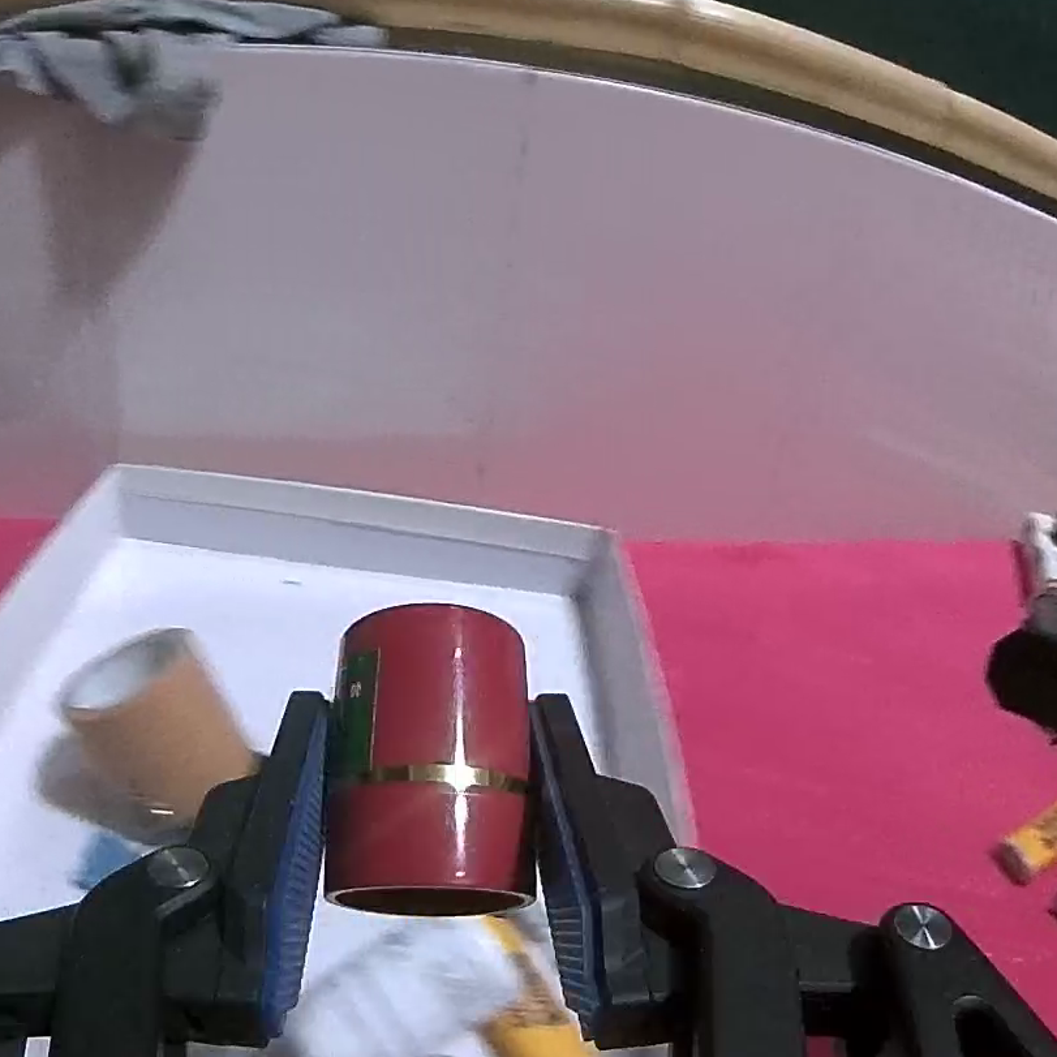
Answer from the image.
The real width of the dark red cylindrical can at (430, 708) is roughly 27 millimetres.
Out of the white tray at (263, 566) and the dark red cylindrical can at (430, 708), the one further from the camera is the white tray.
